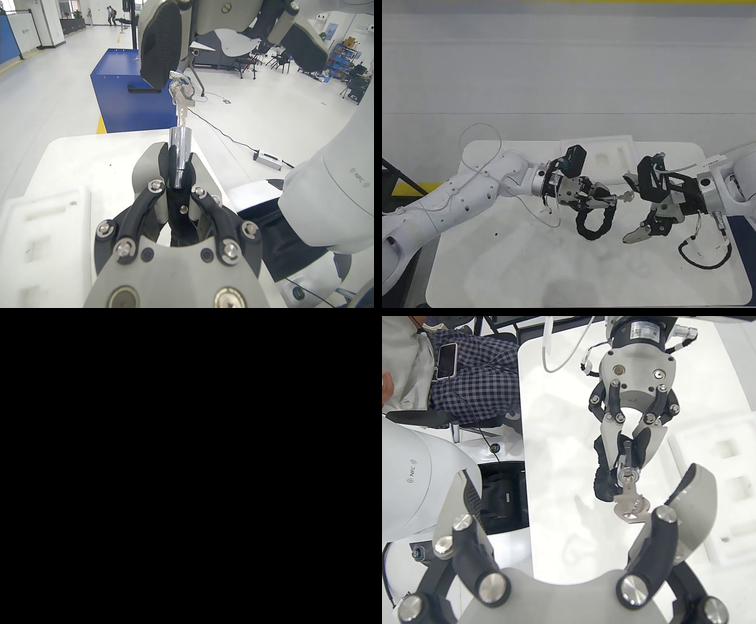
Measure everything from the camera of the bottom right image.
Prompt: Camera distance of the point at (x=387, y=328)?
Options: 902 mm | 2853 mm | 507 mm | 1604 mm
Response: 507 mm

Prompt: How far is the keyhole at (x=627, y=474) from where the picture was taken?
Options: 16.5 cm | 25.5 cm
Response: 16.5 cm

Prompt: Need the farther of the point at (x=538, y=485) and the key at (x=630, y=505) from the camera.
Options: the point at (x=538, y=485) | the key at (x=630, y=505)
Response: the point at (x=538, y=485)

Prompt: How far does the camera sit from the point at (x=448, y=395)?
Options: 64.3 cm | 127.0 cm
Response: 64.3 cm

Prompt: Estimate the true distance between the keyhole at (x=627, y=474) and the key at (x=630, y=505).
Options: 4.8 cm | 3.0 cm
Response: 3.0 cm

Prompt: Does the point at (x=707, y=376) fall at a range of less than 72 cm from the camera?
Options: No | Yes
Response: Yes

